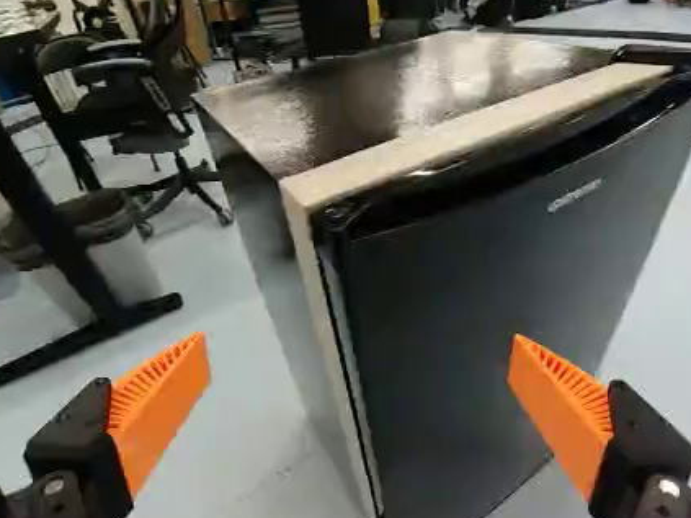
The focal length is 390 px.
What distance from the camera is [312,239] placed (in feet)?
0.905

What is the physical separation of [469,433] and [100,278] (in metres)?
1.140

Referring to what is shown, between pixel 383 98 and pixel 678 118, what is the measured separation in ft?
0.960

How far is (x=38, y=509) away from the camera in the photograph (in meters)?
0.100

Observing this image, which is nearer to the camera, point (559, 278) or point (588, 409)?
point (588, 409)

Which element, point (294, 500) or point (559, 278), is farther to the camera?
point (294, 500)

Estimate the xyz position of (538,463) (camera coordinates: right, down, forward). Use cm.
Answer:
(40.2, 42.6, 79.0)

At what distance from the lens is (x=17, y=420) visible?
1.125m

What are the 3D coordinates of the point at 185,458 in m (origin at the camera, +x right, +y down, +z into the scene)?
(-0.389, 0.489, 0.968)

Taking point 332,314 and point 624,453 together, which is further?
point 332,314

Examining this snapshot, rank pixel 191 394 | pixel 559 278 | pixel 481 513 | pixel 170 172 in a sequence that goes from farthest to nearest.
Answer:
pixel 170 172 → pixel 481 513 → pixel 559 278 → pixel 191 394

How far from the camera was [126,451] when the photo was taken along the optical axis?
12.2 cm

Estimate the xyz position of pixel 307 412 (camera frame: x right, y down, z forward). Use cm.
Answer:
(-9.1, 38.2, 97.0)

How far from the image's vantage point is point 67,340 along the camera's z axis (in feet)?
4.148

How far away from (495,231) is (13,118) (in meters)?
5.064

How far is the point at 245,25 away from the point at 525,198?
5389 mm

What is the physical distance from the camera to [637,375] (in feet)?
3.126

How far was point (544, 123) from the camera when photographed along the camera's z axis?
315 millimetres

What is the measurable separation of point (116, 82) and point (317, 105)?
1446 mm

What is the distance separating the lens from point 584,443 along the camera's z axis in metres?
0.122

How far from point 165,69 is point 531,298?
1473mm

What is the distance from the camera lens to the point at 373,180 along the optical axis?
0.269m

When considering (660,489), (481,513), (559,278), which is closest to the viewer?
(660,489)
